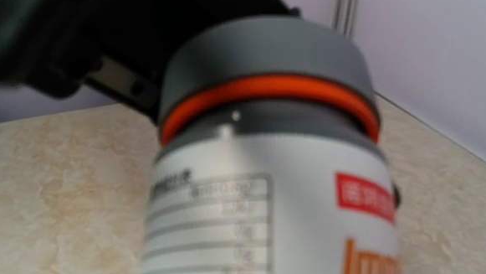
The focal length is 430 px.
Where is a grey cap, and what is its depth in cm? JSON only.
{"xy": [262, 44], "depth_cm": 8.0}
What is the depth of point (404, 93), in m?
0.78
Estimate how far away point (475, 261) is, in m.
0.41
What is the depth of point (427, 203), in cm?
50.2
